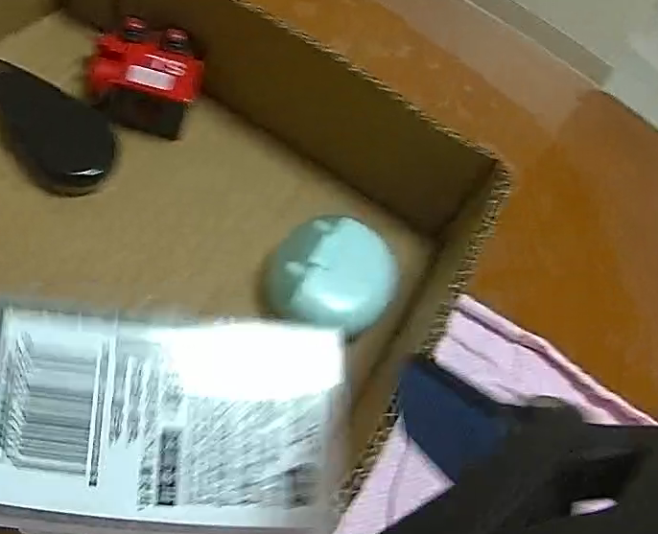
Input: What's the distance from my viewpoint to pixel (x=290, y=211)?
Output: Depth: 33 cm.
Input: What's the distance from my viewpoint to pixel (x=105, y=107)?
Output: Depth: 31 cm.
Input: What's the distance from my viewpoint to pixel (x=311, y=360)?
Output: Depth: 15 cm.
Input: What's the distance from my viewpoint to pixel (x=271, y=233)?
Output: Depth: 32 cm.
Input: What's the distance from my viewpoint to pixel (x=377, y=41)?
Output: Depth: 45 cm.
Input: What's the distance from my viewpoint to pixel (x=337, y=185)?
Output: Depth: 35 cm.
